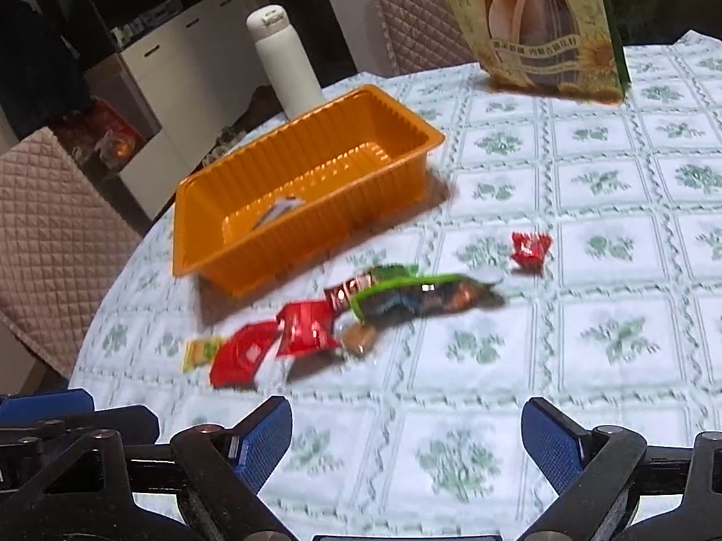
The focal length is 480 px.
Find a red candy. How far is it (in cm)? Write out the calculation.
Pixel: (306, 322)
Edges: (282, 330), (333, 325)
Apparent size = sqrt((333 - 282)^2 + (330 - 325)^2) = 51 px
Actual size ≈ 3.8 cm
Depth = focal length * actual size / apparent size = 480 * 3.8 / 51 = 35.8 cm
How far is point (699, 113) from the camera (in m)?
0.43
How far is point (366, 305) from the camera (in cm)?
34.4
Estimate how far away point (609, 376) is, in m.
0.28
